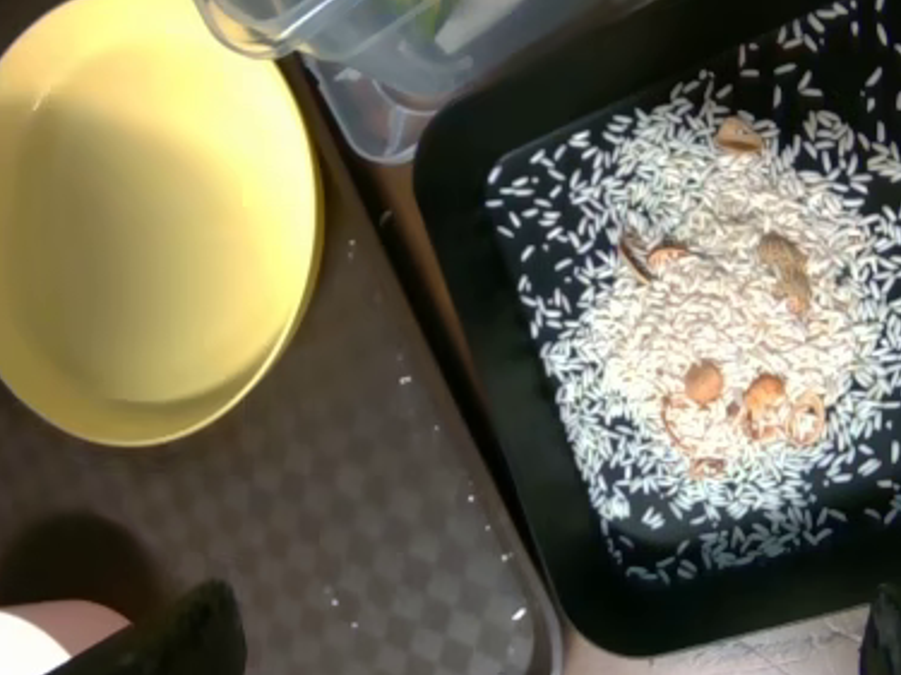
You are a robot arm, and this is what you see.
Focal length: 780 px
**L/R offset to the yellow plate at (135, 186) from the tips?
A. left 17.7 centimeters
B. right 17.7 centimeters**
A

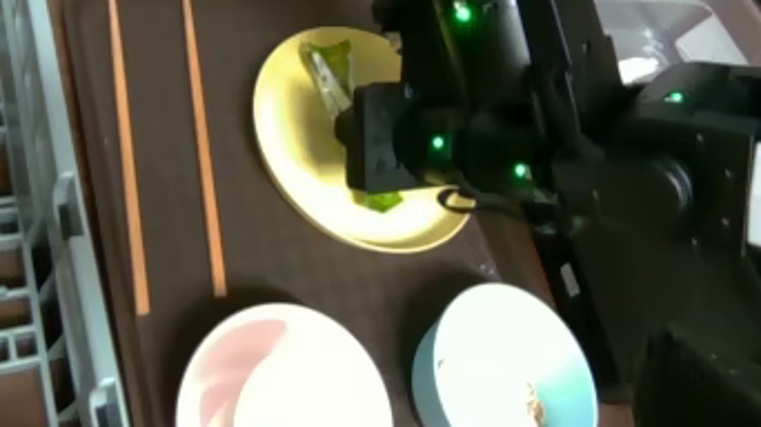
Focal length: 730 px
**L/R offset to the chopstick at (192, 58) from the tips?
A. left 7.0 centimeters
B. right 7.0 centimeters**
A

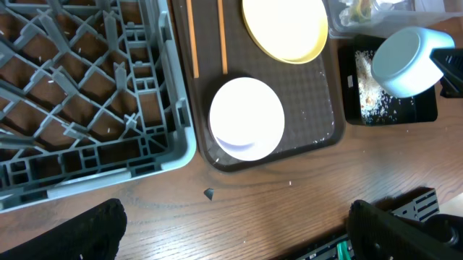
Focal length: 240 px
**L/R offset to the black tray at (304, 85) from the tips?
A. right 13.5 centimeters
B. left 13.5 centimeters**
A

